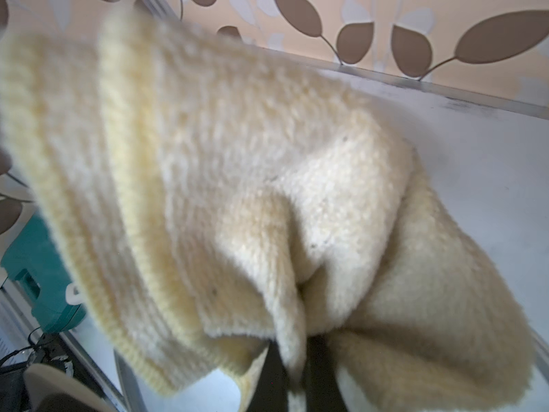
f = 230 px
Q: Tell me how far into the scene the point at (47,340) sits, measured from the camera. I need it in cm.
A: Around 50.4 centimeters.
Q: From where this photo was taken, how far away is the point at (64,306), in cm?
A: Around 47.6 centimeters.
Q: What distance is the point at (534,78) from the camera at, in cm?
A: Around 33.0 centimeters.
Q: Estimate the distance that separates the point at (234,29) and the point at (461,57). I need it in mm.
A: Around 445 millimeters.
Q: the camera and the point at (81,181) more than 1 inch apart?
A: Yes.
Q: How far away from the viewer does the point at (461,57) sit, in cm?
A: Around 34.9 centimeters.
